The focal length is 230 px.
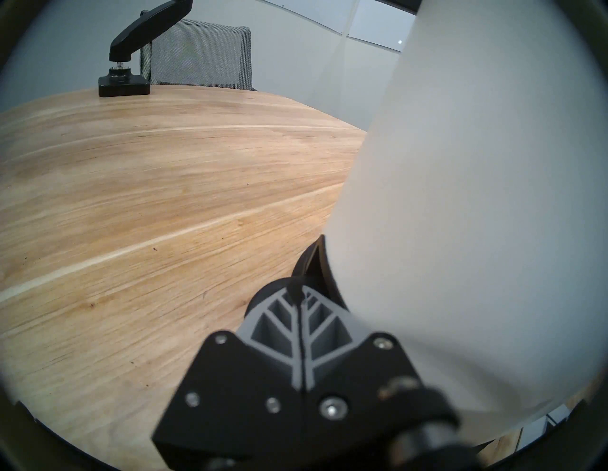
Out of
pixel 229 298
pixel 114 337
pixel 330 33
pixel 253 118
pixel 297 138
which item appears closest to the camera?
pixel 114 337

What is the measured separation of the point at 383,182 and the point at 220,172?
0.20 meters

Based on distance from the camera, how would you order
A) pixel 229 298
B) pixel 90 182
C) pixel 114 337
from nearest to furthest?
pixel 114 337
pixel 229 298
pixel 90 182

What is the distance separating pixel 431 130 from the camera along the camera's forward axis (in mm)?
60

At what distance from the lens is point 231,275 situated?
0.14 m

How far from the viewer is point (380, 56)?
1.76m

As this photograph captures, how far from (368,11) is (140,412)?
8.280 feet

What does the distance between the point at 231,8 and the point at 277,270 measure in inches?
77.29

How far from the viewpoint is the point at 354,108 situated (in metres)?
2.09

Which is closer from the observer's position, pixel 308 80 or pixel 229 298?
pixel 229 298

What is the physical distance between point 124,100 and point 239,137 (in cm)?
23.6

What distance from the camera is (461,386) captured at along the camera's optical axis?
0.06 meters

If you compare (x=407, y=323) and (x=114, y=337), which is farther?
(x=114, y=337)

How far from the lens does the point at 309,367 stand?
0.06 metres

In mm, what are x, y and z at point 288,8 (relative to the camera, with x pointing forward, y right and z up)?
(1481, -90, 1682)

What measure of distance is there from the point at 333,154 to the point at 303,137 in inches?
2.82

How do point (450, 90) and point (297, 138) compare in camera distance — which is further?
point (297, 138)

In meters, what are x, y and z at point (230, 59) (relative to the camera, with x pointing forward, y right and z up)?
(0.841, -0.281, 0.685)

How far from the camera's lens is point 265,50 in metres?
1.64

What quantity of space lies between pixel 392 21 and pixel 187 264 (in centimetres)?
237.7

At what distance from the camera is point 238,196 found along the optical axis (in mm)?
213

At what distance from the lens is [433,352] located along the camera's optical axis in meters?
0.06

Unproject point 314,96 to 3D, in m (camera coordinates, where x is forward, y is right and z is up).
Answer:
(2.095, 0.130, 1.269)
